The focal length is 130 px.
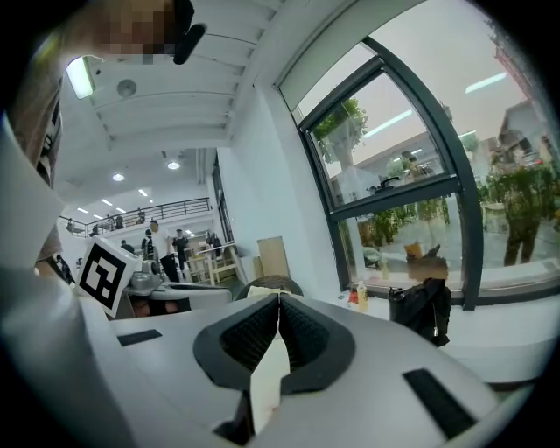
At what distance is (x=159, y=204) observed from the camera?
455.3 cm

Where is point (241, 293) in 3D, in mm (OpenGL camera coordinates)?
(-321, -562, -1023)

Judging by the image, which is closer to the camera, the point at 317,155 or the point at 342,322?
the point at 342,322

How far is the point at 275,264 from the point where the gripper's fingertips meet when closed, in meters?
1.344

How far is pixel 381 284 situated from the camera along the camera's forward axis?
2.737 ft

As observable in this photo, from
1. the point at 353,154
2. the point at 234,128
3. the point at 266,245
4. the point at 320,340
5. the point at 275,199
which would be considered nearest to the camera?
the point at 320,340

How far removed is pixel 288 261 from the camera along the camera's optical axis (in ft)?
3.855

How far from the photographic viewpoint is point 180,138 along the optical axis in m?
1.470

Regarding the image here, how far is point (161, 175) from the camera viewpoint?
456.0cm

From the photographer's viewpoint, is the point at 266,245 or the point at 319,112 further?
the point at 266,245

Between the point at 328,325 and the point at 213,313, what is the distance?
0.232ft

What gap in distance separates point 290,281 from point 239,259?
1.067 meters

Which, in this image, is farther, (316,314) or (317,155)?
(317,155)

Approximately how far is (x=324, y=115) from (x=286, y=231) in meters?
1.023

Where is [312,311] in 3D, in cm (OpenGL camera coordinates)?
(2.2, -5.6, -7.7)

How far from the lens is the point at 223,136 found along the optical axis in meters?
1.829

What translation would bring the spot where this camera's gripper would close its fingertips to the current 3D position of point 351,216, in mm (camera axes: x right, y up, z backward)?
(530, 129, -791)

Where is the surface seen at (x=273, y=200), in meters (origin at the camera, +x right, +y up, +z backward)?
(-0.060, 0.239, -1.191)

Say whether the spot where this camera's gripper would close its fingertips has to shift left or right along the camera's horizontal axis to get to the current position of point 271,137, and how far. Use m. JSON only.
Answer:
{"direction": "left", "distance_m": 0.064}

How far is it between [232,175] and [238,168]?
42.2 centimetres

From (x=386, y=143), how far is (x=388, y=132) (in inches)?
2.71

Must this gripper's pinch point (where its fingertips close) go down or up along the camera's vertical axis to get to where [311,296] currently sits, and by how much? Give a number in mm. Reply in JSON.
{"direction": "down", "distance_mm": 499}

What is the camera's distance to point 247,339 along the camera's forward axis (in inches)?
2.69

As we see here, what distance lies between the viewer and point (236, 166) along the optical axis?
1.920 metres

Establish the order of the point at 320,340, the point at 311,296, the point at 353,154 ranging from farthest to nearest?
the point at 311,296 → the point at 353,154 → the point at 320,340

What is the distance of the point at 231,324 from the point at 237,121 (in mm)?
2317

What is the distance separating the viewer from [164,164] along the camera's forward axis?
4.412m
